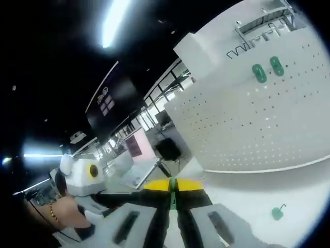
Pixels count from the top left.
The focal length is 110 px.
Operator: How far into the scene is the spot at (168, 74), counting from the camera in inches?
Robot: roughly 159 inches
Operator: Kindly provide the distance between the spot at (169, 103) and the spot at (219, 174). Answer in inches.
Robot: roughly 14 inches
Operator: Calculate the distance from the spot at (169, 154) to the spot at (258, 161). Answer in inches.
Robot: roughly 99 inches
Operator: Tell me which of the spot at (169, 103) and the spot at (212, 128) is more distant from the lens.
Robot: the spot at (169, 103)
Operator: distance from the spot at (168, 74) to the spot at (235, 97) in inches?
Robot: roughly 171 inches
Operator: Depth check: which is nearer the camera, the spot at (169, 154) or the spot at (258, 161)?
Robot: the spot at (258, 161)
Operator: Need the farther of the spot at (235, 97) and the spot at (219, 174) from the camera.
Robot: the spot at (219, 174)
